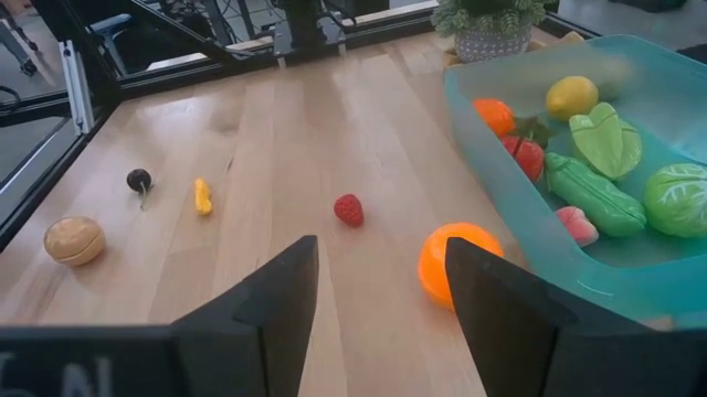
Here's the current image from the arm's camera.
Using the yellow lemon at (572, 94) as the anchor, which vertical direction in the image is the red strawberry at (347, 205)? Pick up or down.
A) up
B) down
B)
Seen in this image, does the gripper lie right or left of the red strawberry at (347, 205)?
A) right
B) left
A)
Could you check whether the yellow lemon is right or left of the gripper in this image?
A) right
B) left
A)
